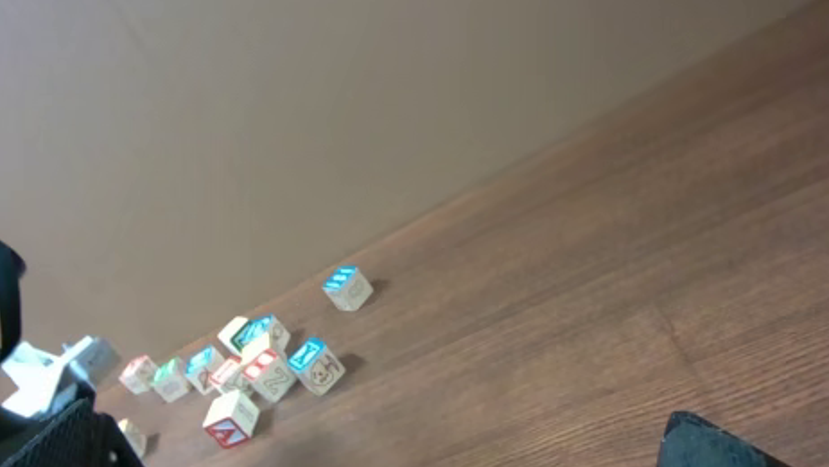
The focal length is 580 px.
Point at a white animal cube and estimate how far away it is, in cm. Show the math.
Pixel: (314, 361)
Opposite edges: (300, 350), (333, 383)
Span in pixels = sqrt((333 - 300)**2 + (383 - 350)**2) = 47 px
True span ~ 3.7 cm
Distance = focal length * true span / span in pixels = 580 * 3.7 / 47 = 45.7 cm
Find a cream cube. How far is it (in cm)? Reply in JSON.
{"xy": [139, 372], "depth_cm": 66.5}
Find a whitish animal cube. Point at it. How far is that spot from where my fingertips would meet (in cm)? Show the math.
Where the fingertips would meet: pixel (376, 439), depth ~ 9.5 cm
Whitish animal cube: pixel (230, 421), depth ~ 46.5 cm
Ahead = object depth - fingertip depth = 46.5 - 9.5 = 37.0 cm
Right of the fingertips ~ -11.8 cm
Down from the fingertips ~ 12.2 cm
Straight-line distance = sqrt(ahead**2 + right**2 + down**2) = sqrt(37.0**2 + (-11.8)**2 + 12.2**2) = 40.7 cm
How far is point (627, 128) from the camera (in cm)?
53.9
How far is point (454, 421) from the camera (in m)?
0.360
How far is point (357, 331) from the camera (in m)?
0.515
